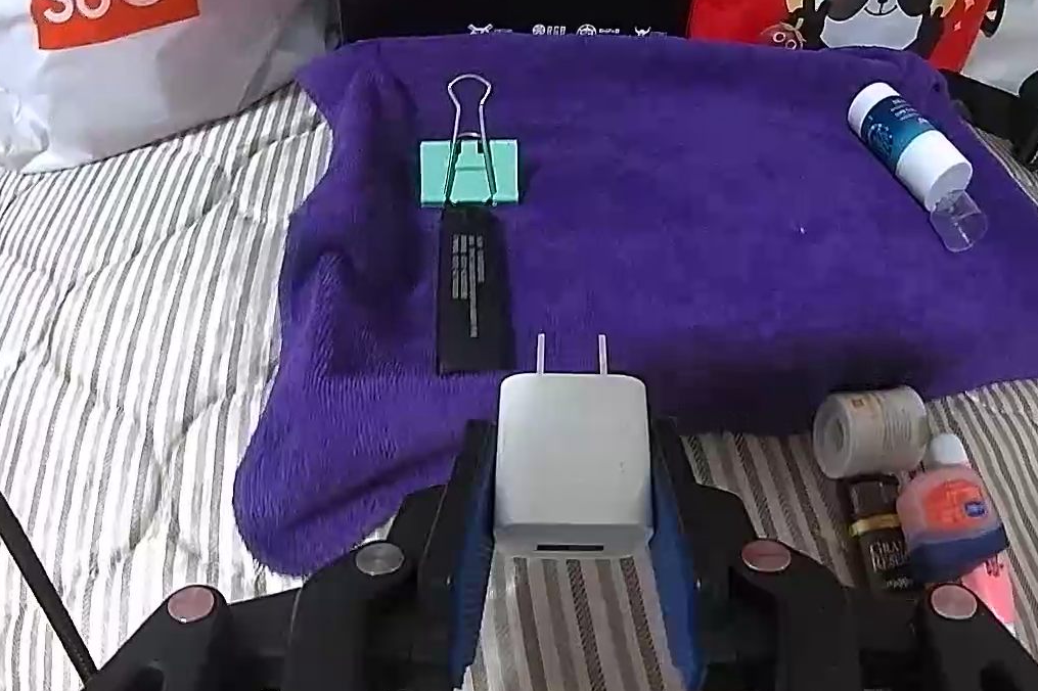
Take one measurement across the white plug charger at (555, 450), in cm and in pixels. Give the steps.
Actual size ≈ 2.6 cm
Endpoints: (496, 450), (649, 450)
Size in the image = 649 − 496 = 153 px
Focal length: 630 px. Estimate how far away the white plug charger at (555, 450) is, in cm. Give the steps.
Distance = focal length × actual size / size in the image = 630 × 2.6 / 153 = 10.7 cm
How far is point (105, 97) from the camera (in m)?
0.239
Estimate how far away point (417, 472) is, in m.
0.170
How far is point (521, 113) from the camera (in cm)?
30.7
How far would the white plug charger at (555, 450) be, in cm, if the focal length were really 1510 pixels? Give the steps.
Distance = focal length × actual size / size in the image = 1510 × 2.6 / 153 = 25.7 cm
